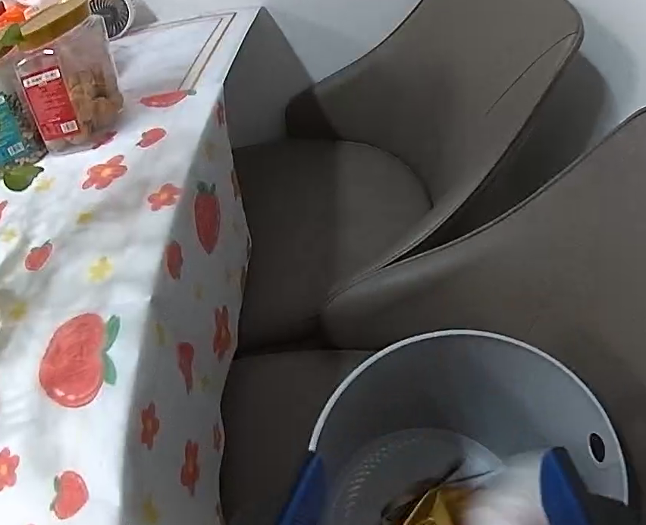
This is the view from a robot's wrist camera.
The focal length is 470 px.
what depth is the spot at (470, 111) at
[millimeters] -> About 599 mm from the camera.
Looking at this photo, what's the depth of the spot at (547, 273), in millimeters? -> 425 mm.
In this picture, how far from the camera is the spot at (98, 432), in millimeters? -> That's 284 mm.
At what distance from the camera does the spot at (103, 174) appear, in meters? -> 0.461 m or so.
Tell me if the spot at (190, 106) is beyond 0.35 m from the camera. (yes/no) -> yes
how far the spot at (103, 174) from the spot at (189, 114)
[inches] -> Roughly 4.8 in in a straight line.
